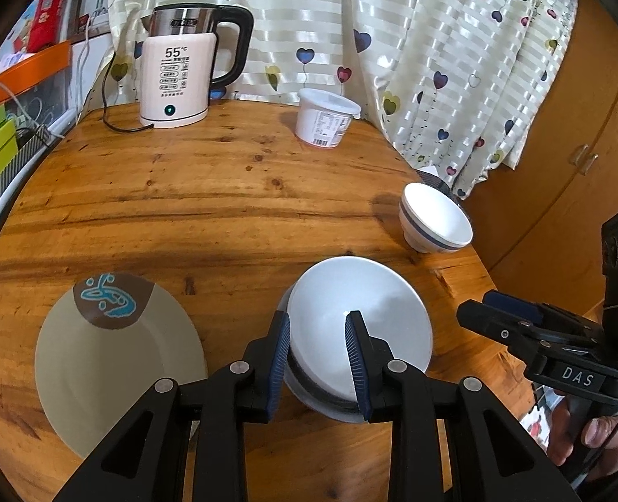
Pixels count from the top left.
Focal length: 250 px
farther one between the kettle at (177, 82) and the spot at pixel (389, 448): the kettle at (177, 82)
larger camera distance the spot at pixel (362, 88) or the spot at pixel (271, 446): the spot at pixel (362, 88)
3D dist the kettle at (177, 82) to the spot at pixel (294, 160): 10 inches
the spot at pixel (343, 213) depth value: 13 inches
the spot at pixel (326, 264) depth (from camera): 7 inches
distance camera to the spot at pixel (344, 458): 6 inches
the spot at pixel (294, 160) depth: 15 inches
